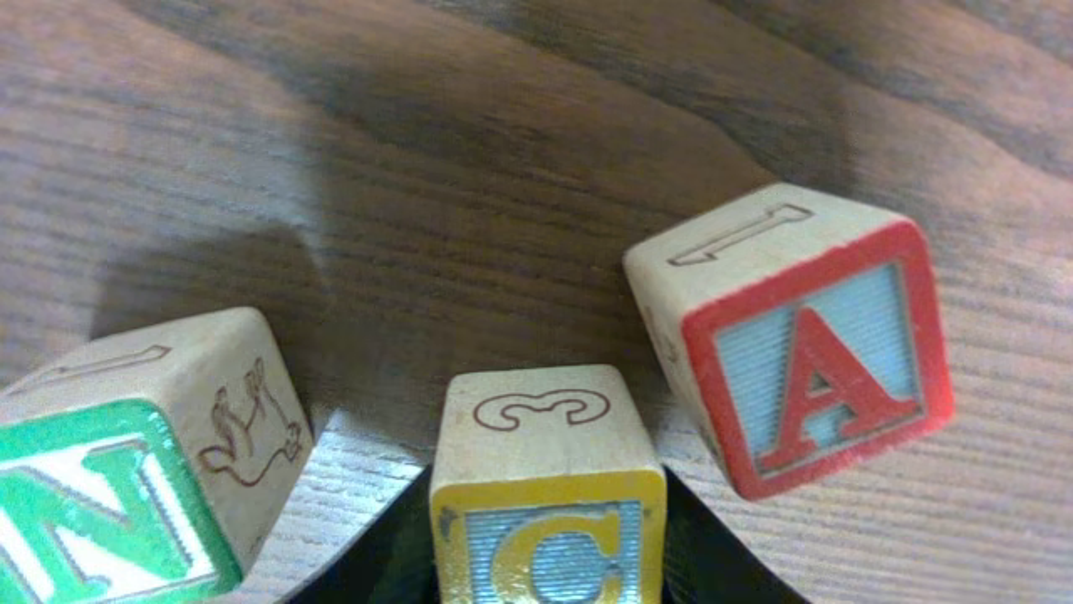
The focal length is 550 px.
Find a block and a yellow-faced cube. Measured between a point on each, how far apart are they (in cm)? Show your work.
Block: pixel (783, 284), depth ~ 6.1 cm
Yellow-faced cube: pixel (549, 485), depth ~ 6.8 cm
Gap across the image ~ 3.6 cm
Depth gap = 6.8 - 6.1 = 0.7 cm
Straight-line distance = sqrt(gap across the image**2 + depth gap**2) = sqrt(3.6**2 + 0.7**2) = 3.7 cm
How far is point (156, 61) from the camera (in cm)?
7.5
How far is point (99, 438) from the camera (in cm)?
6.0
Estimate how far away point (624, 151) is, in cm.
8.4
